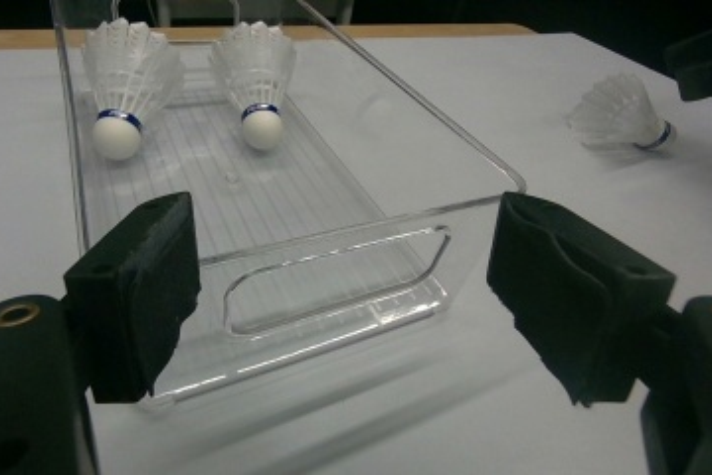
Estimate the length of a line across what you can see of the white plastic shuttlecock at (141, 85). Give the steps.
Real size ≈ 5.5 cm
Endpoints: (93, 92), (181, 81)
Size in the image = sqrt((181 - 93)^2 + (92 - 81)^2) = 89 px
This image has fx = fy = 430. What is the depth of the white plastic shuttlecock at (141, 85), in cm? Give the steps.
Distance = focal length * real size / size in the image = 430 * 5.5 / 89 = 26.6 cm
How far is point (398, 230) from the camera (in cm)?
14.2
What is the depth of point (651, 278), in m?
0.068
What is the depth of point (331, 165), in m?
0.294
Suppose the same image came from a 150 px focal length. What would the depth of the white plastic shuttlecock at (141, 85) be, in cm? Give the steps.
Distance = focal length * real size / size in the image = 150 * 5.5 / 89 = 9.3 cm
